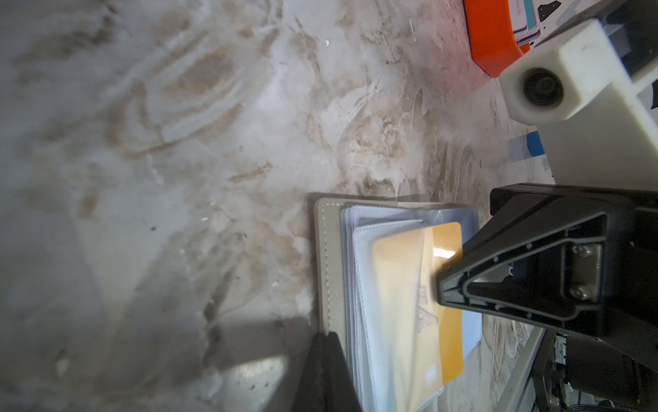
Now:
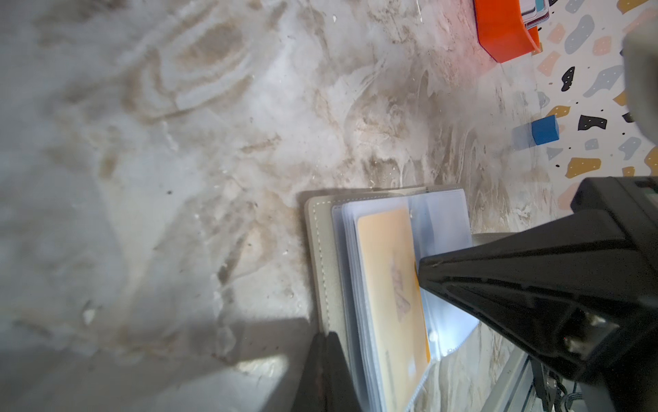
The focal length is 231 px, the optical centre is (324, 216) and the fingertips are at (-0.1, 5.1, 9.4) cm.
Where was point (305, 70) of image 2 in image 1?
[298, 95]
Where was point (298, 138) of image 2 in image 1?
[290, 164]
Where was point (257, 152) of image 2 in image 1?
[246, 181]
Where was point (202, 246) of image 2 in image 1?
[187, 282]
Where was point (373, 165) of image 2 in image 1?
[367, 187]
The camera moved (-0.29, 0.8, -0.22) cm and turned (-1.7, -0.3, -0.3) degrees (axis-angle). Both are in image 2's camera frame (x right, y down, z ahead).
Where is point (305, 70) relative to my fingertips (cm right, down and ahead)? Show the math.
Same point in image 1: (298, 95)
Lens distortion: small, but non-square pixels can throw off triangulation
Estimated depth ≈ 11.0 cm
Right of the camera ≈ -0.9 cm
Down from the camera ≈ -6.5 cm
From the fingertips = (right, down, depth) - fingertips = (-0.9, -6.5, 11.0) - (-0.1, 5.1, 9.4) = (-0.8, -11.6, 1.6) cm
Between the fingers? no
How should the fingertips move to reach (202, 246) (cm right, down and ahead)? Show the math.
Same point in image 1: (187, 282)
Lens distortion: small
Without the rotation = (187, 282) rotated by (1.7, 0.3, 0.3) degrees = (189, 274)
Disparity in y = 274 - 246 = 28 px
Pixels from centre = 274 - 216 = 58 px
Depth = (focal length * move down - pixels from centre * move ahead) / disparity = (231 * 0.8 - 58 * (-0.22)) / 28 = (184.8 - (-12.76)) / 28 = 197.56 / 28 = 7.1 cm
Right of the camera = (x - centre x) * depth / focal length = (202 - 324) * 7.1 / 231 = -3.7 cm
Down from the camera = (y - centre y) * depth / focal length = (246 - 216) * 7.1 / 231 = 0.9 cm
From the fingertips = (right, down, depth) - fingertips = (-3.7, 0.9, 7.1) - (-0.1, 5.1, 9.4) = (-3.6, -4.2, -2.3) cm
Between the fingers? no
